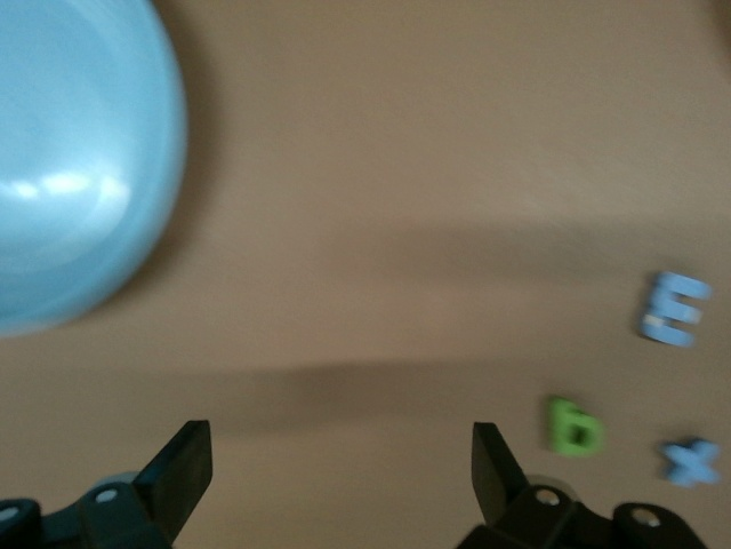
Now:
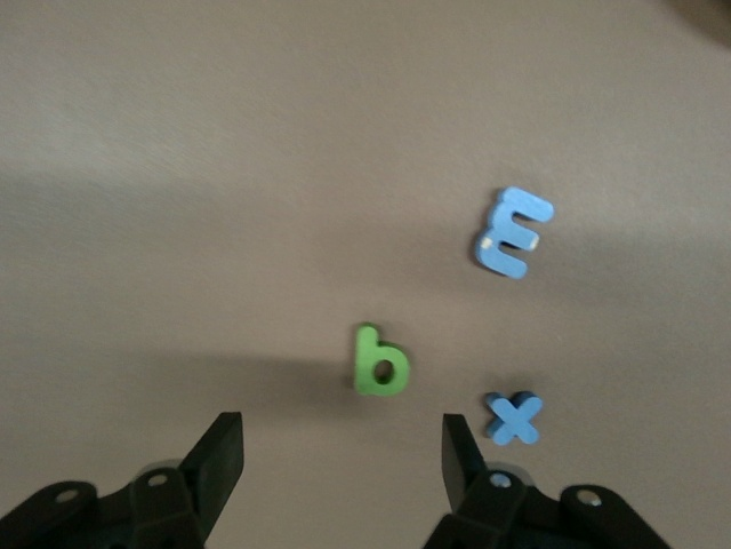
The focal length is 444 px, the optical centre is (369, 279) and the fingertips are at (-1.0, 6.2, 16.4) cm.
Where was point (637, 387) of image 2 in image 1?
out of view
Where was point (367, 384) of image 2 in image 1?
[565, 446]
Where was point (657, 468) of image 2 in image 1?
out of view
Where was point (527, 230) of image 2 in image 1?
[685, 306]
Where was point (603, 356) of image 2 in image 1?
out of view
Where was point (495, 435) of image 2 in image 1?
[671, 476]
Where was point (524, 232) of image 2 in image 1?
[683, 308]
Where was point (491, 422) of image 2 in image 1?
[666, 465]
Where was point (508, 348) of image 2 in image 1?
[680, 403]
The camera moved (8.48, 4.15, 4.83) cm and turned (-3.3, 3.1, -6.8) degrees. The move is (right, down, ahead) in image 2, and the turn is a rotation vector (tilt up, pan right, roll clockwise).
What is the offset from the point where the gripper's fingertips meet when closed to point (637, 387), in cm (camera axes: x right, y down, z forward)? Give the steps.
Same point in image 1: out of view, so can't triangulate
Estimated depth: about 21.8 cm
Right of the camera = (x - centre x) * depth / focal length = (637 - 369) * 21.8 / 444 = 13.2 cm
Down from the camera = (y - centre y) * depth / focal length = (387 - 279) * 21.8 / 444 = 5.3 cm
Offset = (right, down, depth) - fingertips = (13.2, 5.3, 21.8) - (-1.0, 6.2, 16.4) = (14.2, -0.9, 5.4) cm
If I closed now, would that point be between the fingertips? no
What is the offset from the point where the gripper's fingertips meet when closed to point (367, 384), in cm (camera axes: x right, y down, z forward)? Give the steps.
Same point in image 1: (565, 446)
Lens distortion: small
With the camera's turn undone = (565, 446) rotated by (3.3, -3.1, 6.8) degrees = (515, 434)
Disparity in x = 515 - 367 = 148 px
Pixels from centre = 515 - 369 = 146 px
Depth = (focal length * move right - pixels from centre * move ahead) / disparity = (444 * 8.48 - 146 * 4.83) / 148 = (3765.12 - 705.18) / 148 = 3059.94 / 148 = 20.7 cm
Right of the camera = (x - centre x) * depth / focal length = (367 - 369) * 20.7 / 444 = -0.1 cm
Down from the camera = (y - centre y) * depth / focal length = (384 - 279) * 20.7 / 444 = 4.9 cm
Offset = (right, down, depth) - fingertips = (-0.1, 4.9, 20.7) - (-1.0, 6.2, 16.4) = (0.9, -1.3, 4.3) cm
If I closed now, would that point be between the fingertips? no
